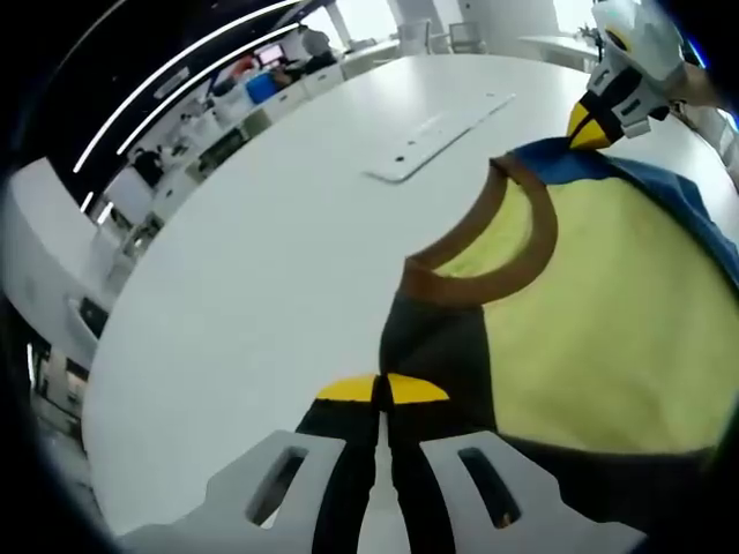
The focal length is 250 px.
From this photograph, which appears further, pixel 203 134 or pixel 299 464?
pixel 203 134

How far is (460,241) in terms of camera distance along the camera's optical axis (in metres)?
0.156

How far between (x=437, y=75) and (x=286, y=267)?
55.1 centimetres

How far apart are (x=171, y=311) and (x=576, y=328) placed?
0.418m

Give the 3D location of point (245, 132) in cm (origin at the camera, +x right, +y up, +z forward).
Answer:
(-150.1, 156.6, 211.6)

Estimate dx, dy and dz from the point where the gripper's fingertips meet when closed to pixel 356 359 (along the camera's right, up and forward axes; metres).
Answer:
(-0.011, -0.001, 0.013)

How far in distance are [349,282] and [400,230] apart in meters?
0.054

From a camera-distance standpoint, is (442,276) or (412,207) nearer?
(442,276)

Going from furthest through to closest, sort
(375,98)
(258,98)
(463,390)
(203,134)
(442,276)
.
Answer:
1. (258,98)
2. (203,134)
3. (375,98)
4. (442,276)
5. (463,390)

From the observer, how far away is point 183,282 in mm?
268

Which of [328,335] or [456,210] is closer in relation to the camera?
[328,335]

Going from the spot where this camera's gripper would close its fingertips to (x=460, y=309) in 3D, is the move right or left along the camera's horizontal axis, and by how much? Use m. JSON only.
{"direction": "right", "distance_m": 0.047}

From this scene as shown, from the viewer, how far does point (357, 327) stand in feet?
0.489

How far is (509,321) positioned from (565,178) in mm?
143

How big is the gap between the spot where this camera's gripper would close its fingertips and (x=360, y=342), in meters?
0.022

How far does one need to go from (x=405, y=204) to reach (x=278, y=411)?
0.596ft

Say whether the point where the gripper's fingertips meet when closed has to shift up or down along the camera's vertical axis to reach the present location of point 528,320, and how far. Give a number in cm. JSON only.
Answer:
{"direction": "up", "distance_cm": 2.5}

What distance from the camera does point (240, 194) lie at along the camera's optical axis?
0.345 m

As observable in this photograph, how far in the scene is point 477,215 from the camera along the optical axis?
0.164m

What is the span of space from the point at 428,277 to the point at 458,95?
356 mm

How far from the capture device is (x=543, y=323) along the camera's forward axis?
109mm

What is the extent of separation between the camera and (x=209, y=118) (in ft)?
4.084

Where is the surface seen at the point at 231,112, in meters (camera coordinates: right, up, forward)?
(-1.183, 1.276, 1.383)

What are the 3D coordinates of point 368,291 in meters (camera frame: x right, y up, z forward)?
(-0.007, -0.013, 0.161)

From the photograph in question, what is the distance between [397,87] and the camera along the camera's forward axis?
0.427 meters

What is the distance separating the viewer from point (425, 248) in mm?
161

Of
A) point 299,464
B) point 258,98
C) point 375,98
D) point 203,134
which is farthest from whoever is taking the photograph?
point 258,98
